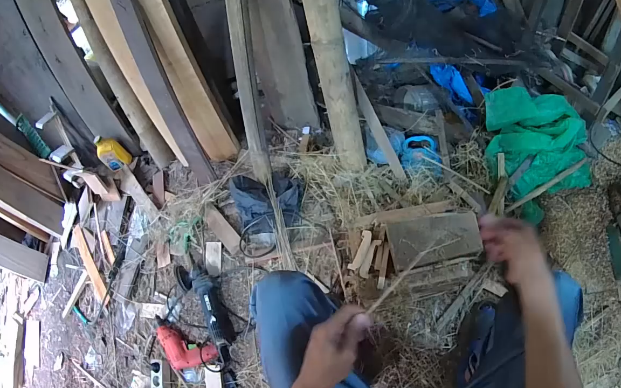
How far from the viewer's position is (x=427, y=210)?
0.76m

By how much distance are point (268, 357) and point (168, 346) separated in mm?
616

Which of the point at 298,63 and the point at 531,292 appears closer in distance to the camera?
the point at 531,292

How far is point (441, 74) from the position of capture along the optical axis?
37.49 inches

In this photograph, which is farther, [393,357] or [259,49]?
[259,49]

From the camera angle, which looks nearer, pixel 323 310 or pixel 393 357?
pixel 323 310

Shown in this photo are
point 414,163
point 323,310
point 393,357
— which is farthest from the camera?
point 414,163

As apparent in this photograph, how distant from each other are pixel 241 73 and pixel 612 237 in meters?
1.17

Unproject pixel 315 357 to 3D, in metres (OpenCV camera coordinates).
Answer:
(0.000, 0.188, 0.355)

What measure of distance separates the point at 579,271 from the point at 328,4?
0.98 metres

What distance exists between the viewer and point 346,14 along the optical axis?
39.52 inches

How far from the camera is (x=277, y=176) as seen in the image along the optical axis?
1.07 meters

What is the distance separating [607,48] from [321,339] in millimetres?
1549

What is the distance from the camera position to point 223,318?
91.0 cm

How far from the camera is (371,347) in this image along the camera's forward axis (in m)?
0.79

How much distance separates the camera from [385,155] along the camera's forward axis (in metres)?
0.97

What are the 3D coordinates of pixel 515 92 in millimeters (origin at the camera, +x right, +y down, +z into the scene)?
(549, -292, 757)

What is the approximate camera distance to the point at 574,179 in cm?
73.6

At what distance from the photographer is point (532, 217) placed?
0.78m

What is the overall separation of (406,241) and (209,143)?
0.80 metres

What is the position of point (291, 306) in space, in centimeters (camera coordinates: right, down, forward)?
(-3.0, 16.0, 45.8)

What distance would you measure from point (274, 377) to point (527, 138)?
2.736 ft

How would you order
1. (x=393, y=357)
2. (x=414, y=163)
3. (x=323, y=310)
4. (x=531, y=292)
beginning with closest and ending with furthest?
(x=531, y=292), (x=323, y=310), (x=393, y=357), (x=414, y=163)
